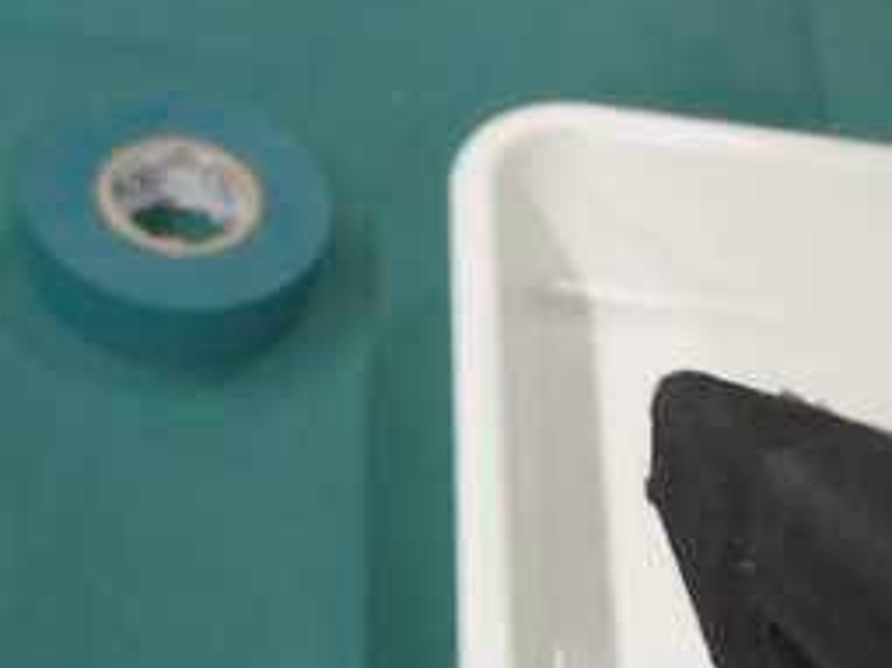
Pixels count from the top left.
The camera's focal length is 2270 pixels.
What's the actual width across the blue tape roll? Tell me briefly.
The width of the blue tape roll is 2.7 inches.
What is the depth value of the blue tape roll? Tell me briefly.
From where the picture was taken, the blue tape roll is about 20.6 inches away.
